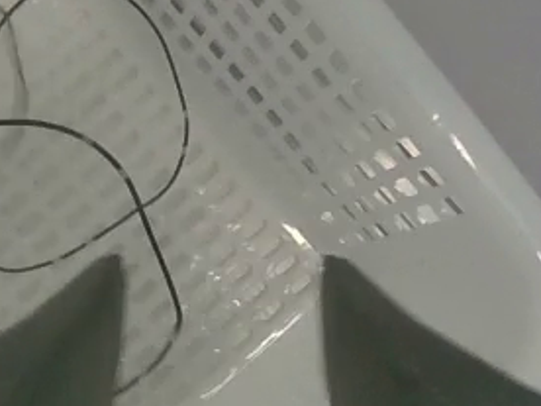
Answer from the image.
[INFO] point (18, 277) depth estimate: 29.0 cm.
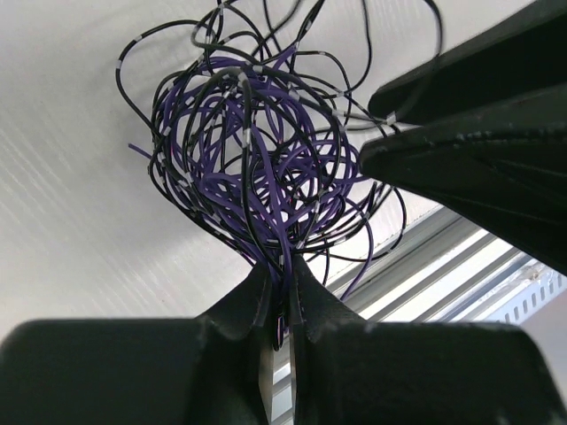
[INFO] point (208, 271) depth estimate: 20.3 cm.
